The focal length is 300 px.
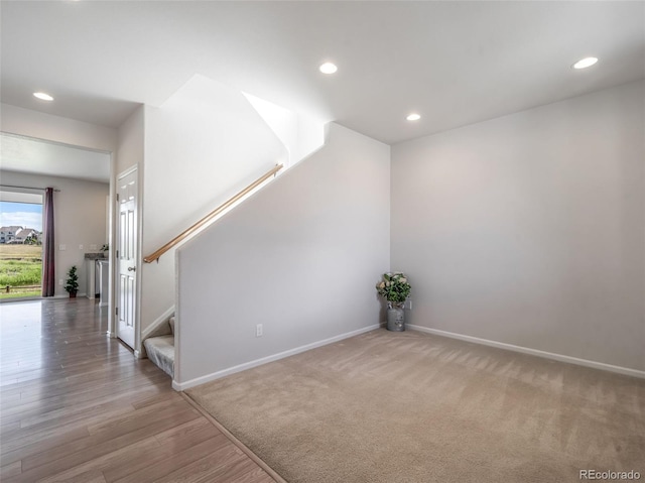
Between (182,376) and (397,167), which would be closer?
(182,376)

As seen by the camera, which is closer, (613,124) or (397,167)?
(613,124)

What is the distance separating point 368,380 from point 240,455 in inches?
51.8

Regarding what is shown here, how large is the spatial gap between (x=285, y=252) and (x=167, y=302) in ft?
5.11

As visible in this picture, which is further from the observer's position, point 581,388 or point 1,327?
point 1,327

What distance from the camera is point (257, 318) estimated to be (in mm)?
3041

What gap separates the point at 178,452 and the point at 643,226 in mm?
4170

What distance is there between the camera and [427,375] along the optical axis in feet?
9.30

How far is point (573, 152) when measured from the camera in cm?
314

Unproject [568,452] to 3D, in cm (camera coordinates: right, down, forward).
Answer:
(144, 123, 177)

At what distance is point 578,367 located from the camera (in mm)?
3020

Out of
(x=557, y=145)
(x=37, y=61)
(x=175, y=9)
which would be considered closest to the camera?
(x=175, y=9)

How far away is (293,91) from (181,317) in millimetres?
2386

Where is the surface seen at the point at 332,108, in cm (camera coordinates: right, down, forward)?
(11, -152, 345)

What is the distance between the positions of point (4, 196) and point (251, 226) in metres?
7.37

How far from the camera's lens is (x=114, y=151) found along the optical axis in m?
4.06

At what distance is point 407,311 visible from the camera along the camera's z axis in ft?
14.7

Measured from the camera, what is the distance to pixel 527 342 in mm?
3402

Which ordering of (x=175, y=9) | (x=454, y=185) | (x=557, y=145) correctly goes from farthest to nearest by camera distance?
1. (x=454, y=185)
2. (x=557, y=145)
3. (x=175, y=9)

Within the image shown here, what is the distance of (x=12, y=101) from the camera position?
3.23m

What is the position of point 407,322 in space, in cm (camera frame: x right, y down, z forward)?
(127, 120, 449)

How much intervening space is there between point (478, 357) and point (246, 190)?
3.52 m

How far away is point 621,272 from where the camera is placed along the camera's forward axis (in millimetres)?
2885
